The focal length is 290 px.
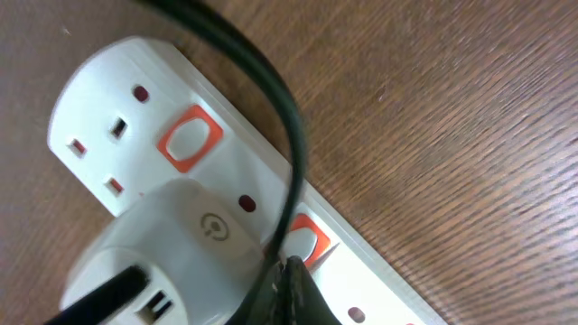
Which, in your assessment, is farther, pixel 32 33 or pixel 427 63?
pixel 32 33

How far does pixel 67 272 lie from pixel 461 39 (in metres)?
0.249

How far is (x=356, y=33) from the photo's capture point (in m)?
0.105

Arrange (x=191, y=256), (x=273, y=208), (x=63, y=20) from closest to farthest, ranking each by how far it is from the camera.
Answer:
1. (x=191, y=256)
2. (x=273, y=208)
3. (x=63, y=20)

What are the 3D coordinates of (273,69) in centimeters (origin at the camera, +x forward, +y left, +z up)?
(11.6, 0.5, 3.6)

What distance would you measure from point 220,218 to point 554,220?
11.4cm

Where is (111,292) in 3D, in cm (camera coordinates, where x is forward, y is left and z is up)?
(7.1, 4.3, -3.2)

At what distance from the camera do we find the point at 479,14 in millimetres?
93

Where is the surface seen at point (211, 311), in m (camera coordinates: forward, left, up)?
(0.083, 0.021, -0.043)

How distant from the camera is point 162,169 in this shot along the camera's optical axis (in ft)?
0.367

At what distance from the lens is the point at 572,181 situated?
0.097 meters

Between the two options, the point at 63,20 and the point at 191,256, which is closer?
the point at 191,256

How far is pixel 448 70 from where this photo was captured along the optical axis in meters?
0.099

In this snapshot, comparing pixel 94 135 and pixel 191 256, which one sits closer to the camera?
pixel 191 256

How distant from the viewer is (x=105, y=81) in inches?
4.38

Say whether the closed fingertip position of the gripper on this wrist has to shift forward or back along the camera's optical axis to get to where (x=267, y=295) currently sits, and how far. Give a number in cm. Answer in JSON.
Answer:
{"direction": "back", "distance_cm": 2.9}

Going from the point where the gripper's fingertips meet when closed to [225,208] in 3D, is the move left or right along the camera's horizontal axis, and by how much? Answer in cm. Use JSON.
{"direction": "left", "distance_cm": 2.1}

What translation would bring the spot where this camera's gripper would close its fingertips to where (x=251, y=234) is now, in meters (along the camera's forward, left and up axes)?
(0.008, 0.012, 0.009)

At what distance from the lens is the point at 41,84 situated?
15.5 cm

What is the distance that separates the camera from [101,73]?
11.2 centimetres

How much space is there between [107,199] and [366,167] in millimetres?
110

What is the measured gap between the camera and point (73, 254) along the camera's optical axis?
183mm

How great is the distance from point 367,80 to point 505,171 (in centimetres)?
5.8

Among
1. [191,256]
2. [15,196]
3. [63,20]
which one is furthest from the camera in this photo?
[15,196]

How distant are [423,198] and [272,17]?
0.090m

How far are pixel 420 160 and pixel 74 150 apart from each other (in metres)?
0.142

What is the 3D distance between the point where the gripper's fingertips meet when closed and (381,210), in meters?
0.047
